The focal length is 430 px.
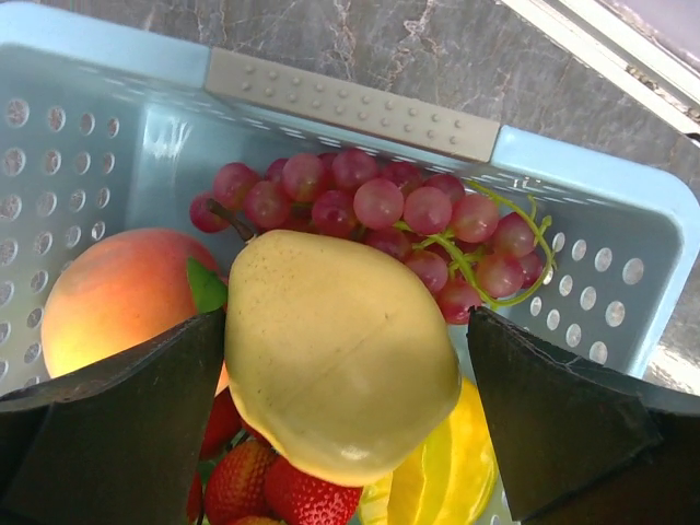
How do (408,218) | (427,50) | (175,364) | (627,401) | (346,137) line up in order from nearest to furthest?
(627,401) < (175,364) < (346,137) < (408,218) < (427,50)

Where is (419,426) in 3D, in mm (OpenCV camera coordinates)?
(19, 45, 119)

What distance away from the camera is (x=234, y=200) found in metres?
0.170

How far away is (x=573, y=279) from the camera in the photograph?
169 millimetres

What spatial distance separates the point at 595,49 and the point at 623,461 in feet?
0.752

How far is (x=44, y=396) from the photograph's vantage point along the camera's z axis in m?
0.073

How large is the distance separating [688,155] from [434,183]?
0.129 meters

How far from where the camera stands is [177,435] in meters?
0.107

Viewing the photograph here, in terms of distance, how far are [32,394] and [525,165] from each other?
12.3 cm

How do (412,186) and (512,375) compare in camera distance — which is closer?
(512,375)

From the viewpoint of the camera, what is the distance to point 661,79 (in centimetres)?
22.2

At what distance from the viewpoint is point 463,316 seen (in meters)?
0.166

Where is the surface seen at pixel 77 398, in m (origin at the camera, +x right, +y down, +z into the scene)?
(-0.046, 0.023, 0.072)

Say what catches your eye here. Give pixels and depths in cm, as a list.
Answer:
- pale yellow pear (334,351): 11.7 cm

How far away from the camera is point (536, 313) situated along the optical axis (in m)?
0.186

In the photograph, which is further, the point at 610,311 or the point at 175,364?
the point at 610,311

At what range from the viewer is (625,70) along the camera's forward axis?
22.4cm

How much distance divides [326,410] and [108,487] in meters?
0.053
